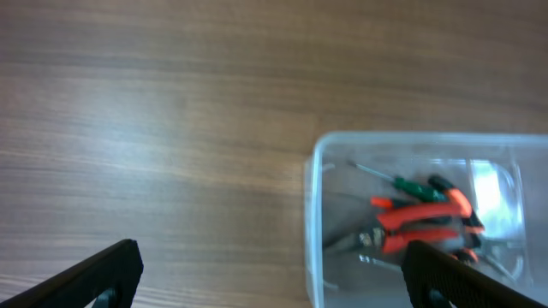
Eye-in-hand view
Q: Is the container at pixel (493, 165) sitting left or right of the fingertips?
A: right
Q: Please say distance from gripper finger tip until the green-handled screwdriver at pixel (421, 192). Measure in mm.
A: 299
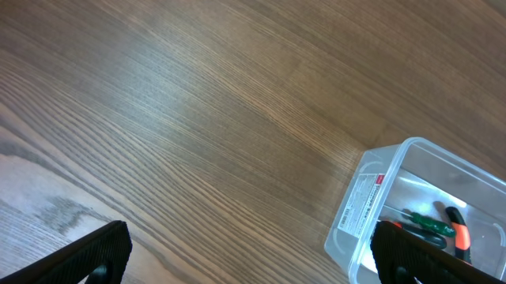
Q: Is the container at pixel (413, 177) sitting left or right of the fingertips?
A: right
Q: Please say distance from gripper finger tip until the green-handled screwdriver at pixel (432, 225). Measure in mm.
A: 390
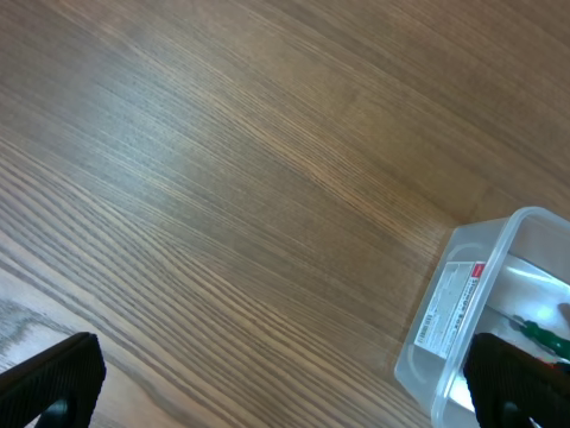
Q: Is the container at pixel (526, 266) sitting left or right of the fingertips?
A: right
